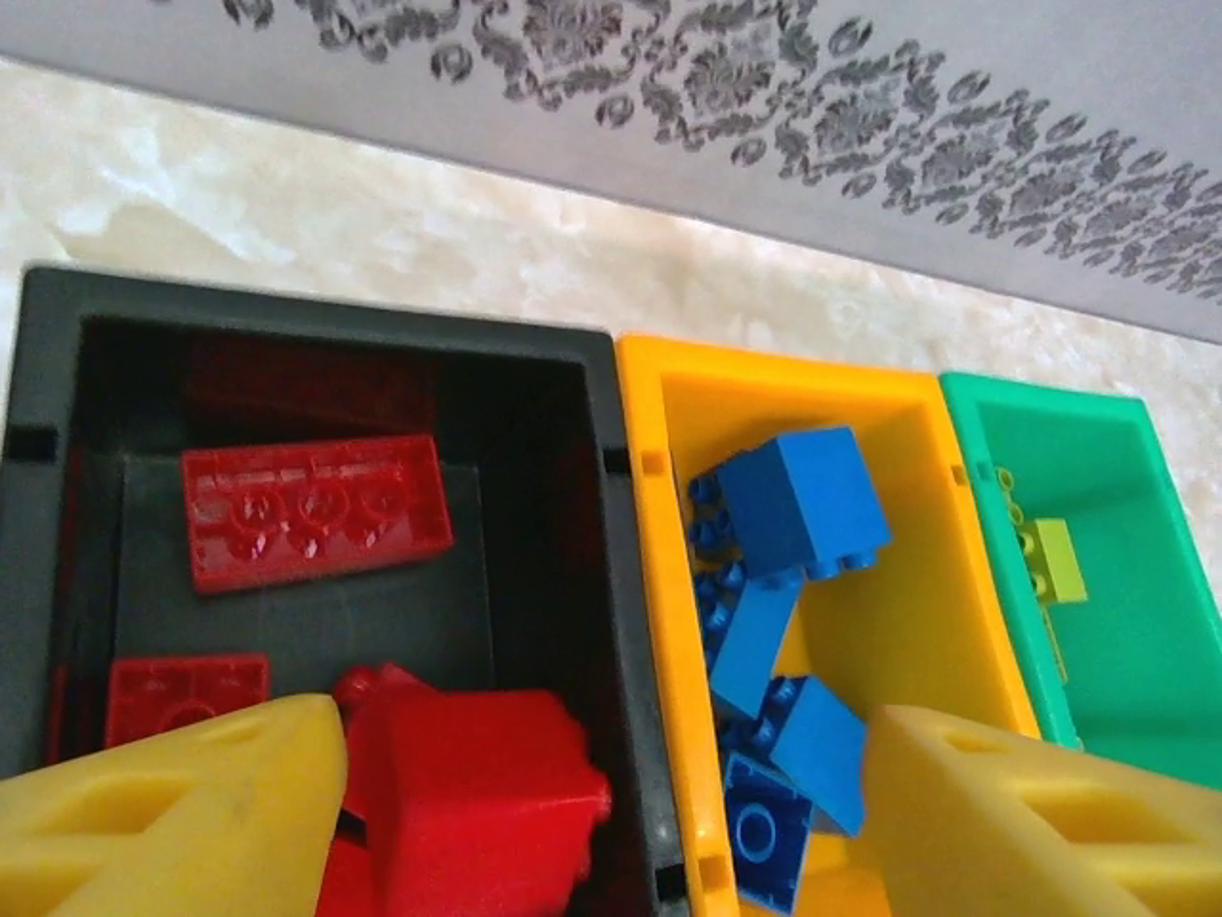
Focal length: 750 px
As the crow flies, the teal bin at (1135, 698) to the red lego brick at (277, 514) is 31.7 centimeters.
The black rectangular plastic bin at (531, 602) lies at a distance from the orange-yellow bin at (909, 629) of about 12.3 centimeters.
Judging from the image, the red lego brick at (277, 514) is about 6.4 centimeters long.
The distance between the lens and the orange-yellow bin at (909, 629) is 23.8 centimeters.
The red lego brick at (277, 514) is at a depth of 19.2 centimeters.
